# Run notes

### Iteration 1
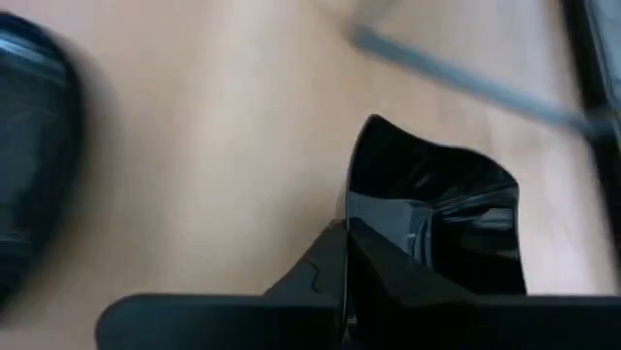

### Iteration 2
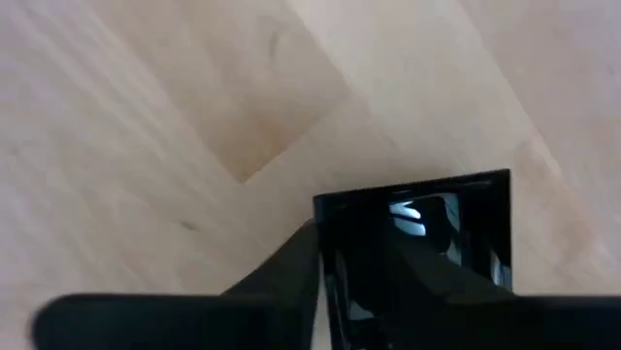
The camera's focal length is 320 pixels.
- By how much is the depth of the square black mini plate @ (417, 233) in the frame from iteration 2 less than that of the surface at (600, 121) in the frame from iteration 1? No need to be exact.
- 17 cm
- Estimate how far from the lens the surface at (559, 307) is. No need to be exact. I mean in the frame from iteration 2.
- roughly 3 cm
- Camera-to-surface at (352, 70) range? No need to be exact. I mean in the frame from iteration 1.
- roughly 18 cm
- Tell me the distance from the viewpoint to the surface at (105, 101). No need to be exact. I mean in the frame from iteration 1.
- roughly 13 cm
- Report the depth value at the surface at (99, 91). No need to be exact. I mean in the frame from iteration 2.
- roughly 9 cm
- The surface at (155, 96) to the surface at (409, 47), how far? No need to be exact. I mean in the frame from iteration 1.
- roughly 15 cm
